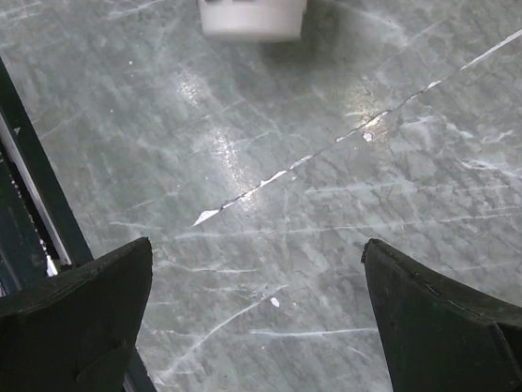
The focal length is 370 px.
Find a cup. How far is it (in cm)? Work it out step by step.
Location: (252, 9)
Edge pixels: (200, 9), (305, 9)
Span in the image = 305 - 200 = 105 px
True span ≈ 6.0 cm
Depth = focal length * true span / span in the image = 370 * 6.0 / 105 = 21.1 cm
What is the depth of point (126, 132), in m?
0.32
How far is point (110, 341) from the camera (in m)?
0.11
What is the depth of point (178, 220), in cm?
30.7
